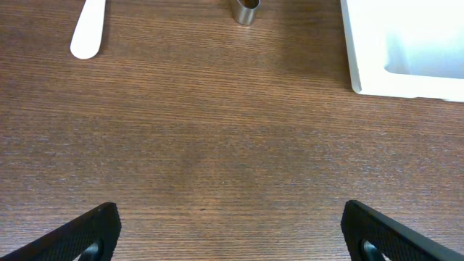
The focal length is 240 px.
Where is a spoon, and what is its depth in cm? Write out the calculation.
Position in the image: (85, 40)
Opposite edges: (76, 25), (101, 31)
Apparent size = √((101 − 76)² + (31 − 25)²) = 26 px
Physical size ≈ 2.2 cm
Depth = focal length × physical size / apparent size = 240 × 2.2 / 26 = 20.3 cm
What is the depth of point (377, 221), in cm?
7.4
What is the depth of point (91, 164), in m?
0.168
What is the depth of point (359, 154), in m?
0.187
